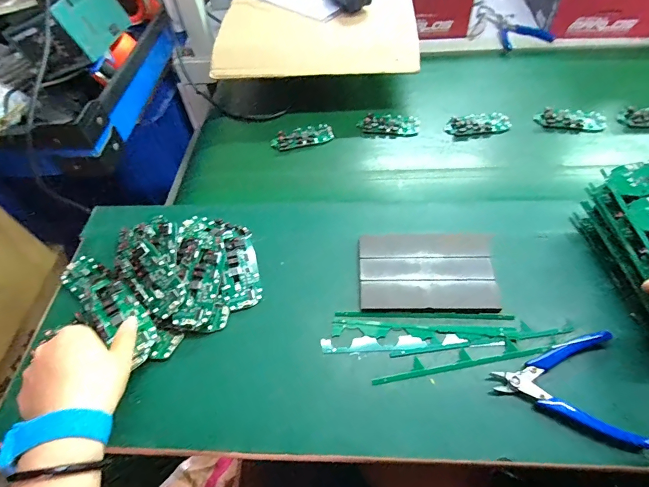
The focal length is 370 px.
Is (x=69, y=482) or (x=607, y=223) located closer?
(x=69, y=482)

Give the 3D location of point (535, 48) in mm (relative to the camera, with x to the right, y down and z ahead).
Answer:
(403, -371, 712)

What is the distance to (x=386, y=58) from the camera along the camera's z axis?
0.600 m

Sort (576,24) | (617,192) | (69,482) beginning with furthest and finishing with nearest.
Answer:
1. (576,24)
2. (617,192)
3. (69,482)

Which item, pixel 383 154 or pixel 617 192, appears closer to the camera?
pixel 617 192

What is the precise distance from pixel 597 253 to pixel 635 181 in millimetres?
85

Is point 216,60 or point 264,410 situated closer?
point 264,410

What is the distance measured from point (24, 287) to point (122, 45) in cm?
42.2

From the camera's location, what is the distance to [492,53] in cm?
72.8

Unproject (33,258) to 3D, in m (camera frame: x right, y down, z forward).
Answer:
(-0.463, 0.025, 0.592)

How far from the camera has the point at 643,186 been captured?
1.320ft

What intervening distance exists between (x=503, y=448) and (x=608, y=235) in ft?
0.845

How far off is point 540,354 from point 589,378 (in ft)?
0.153

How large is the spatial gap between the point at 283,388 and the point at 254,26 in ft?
1.875

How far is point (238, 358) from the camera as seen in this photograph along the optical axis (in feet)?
1.321

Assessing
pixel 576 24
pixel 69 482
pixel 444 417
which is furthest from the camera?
pixel 576 24

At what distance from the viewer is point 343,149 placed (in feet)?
1.939

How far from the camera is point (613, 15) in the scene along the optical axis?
0.672 m

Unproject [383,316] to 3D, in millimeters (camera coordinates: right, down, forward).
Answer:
(64, 80, 405)

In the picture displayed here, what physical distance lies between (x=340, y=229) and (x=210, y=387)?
25.5 centimetres

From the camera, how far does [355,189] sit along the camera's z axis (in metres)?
0.552

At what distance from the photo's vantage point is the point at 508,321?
1.299 feet

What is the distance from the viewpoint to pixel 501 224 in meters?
0.503
